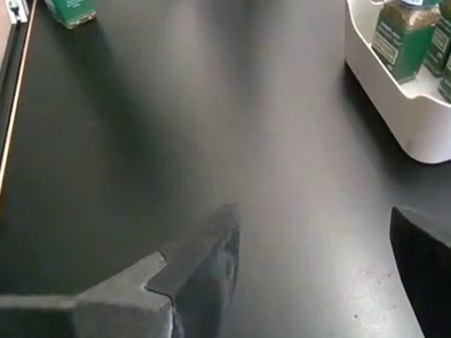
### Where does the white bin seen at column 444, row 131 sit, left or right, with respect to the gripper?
right

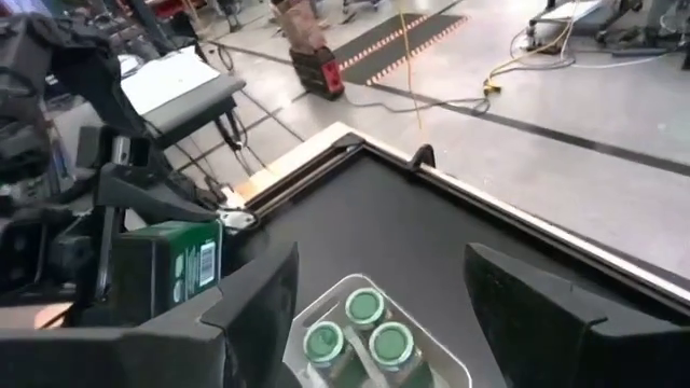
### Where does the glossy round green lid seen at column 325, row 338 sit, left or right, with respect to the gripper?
left

